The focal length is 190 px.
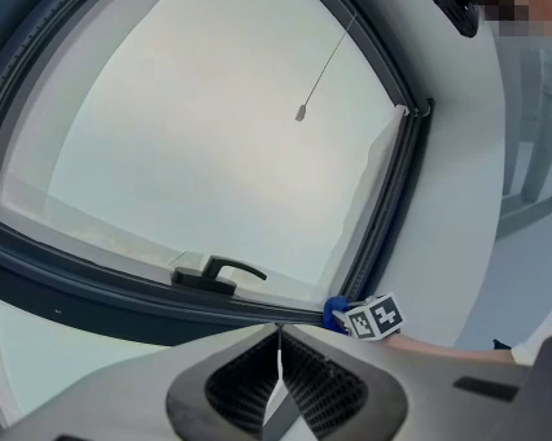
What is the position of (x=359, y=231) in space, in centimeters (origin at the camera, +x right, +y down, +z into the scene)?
(25.1, 3.2, 55.8)

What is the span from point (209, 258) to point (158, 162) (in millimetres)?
179

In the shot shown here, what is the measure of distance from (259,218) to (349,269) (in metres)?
0.324

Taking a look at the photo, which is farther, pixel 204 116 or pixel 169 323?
pixel 204 116

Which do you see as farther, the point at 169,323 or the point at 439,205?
the point at 439,205

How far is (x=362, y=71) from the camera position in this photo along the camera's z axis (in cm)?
47.1

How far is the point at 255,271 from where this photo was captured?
374mm

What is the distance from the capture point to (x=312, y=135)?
0.423m

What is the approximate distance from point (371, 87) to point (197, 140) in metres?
0.543

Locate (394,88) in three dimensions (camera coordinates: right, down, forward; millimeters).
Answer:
(374, -422, 500)

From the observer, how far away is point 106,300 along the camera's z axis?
0.199 metres

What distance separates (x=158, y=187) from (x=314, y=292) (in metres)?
0.468

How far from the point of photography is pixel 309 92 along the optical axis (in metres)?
0.393

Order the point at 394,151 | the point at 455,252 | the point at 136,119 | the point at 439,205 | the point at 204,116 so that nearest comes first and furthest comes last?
the point at 136,119
the point at 204,116
the point at 455,252
the point at 439,205
the point at 394,151

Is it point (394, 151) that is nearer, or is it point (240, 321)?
point (240, 321)

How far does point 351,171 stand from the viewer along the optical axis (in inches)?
20.53

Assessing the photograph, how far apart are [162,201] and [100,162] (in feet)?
0.373

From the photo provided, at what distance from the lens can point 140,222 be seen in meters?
0.277

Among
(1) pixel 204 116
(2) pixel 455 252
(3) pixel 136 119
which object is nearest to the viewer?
(3) pixel 136 119

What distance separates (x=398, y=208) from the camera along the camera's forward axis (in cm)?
54.0

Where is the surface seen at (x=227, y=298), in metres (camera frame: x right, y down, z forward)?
(-0.088, 0.141, 0.331)

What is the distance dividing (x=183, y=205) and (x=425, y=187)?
25.74 inches

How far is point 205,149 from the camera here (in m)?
0.310
